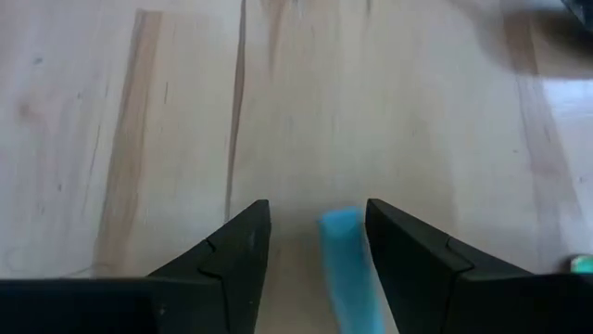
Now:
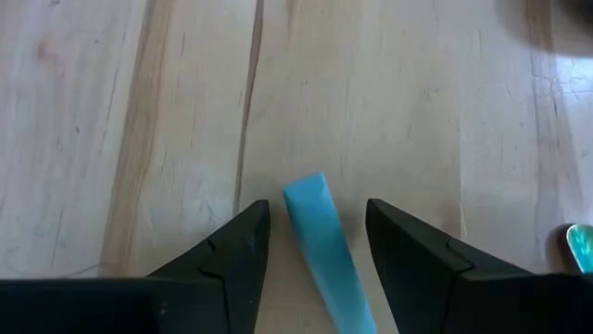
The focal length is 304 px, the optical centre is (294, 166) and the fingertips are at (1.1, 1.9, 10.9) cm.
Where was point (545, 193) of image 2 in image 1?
[545, 221]
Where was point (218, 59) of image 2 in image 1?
[201, 106]
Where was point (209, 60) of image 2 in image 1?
[193, 107]
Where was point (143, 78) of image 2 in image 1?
[126, 129]
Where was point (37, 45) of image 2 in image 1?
[19, 105]
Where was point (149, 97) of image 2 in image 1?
[133, 147]
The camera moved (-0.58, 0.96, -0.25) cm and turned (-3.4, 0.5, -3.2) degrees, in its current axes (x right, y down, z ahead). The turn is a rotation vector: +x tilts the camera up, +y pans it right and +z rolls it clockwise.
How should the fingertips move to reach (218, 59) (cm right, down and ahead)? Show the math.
Same point in image 1: (201, 106)
Lens distortion: small
With the camera's turn undone = (201, 106) rotated by (3.4, -0.5, 3.2) degrees = (201, 82)
Disparity in y = 82 - 59 = 23 px
Pixels from centre = 82 - 166 = -84 px
Depth = (focal length × move down - pixels from centre × move ahead) / disparity = (304 × 0.96 - (-84) × (-0.25)) / 23 = (291.84 - 21) / 23 = 270.84 / 23 = 11.8 cm
Right of the camera = (x - centre x) × depth / focal length = (218 - 294) × 11.8 / 304 = -3.0 cm
Down from the camera = (y - centre y) × depth / focal length = (59 - 166) × 11.8 / 304 = -4.2 cm
From the fingertips = (right, down, depth) - fingertips = (-3.0, -4.2, 11.8) - (1.1, 1.9, 10.9) = (-4.1, -6.1, 0.9) cm
Is that point where the fingertips would close? no
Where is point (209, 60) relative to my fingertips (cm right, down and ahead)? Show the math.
Same point in image 1: (193, 107)
Lens distortion: small
With the camera's turn undone = (193, 107) rotated by (3.4, -0.5, 3.2) degrees = (193, 82)
Disparity in y = 82 - 60 = 22 px
Pixels from centre = 82 - 166 = -84 px
Depth = (focal length × move down - pixels from centre × move ahead) / disparity = (304 × 0.96 - (-84) × (-0.25)) / 22 = (291.84 - 21) / 22 = 270.84 / 22 = 12.3 cm
Right of the camera = (x - centre x) × depth / focal length = (209 - 294) × 12.3 / 304 = -3.4 cm
Down from the camera = (y - centre y) × depth / focal length = (60 - 166) × 12.3 / 304 = -4.3 cm
From the fingertips = (right, down, depth) - fingertips = (-3.4, -4.3, 12.3) - (1.1, 1.9, 10.9) = (-4.5, -6.2, 1.4) cm
Is that point where the fingertips would close? no
